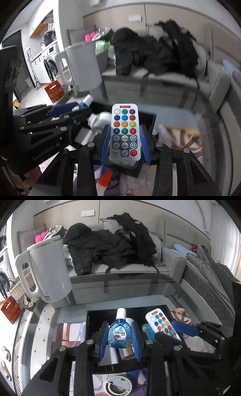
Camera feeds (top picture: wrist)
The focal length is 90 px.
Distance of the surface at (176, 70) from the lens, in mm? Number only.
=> 623
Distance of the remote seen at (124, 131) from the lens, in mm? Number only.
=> 118
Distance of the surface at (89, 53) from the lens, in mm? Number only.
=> 319
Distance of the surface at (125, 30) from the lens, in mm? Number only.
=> 733
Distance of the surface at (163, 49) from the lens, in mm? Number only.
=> 585
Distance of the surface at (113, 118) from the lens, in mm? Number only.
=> 127
